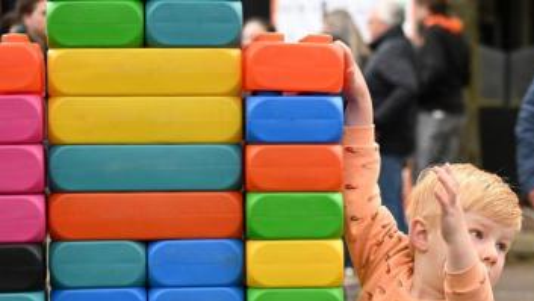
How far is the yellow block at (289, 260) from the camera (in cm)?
741.0
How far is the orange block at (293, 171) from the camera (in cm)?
739.8
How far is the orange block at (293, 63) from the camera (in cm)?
740.2
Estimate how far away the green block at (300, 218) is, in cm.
740.2
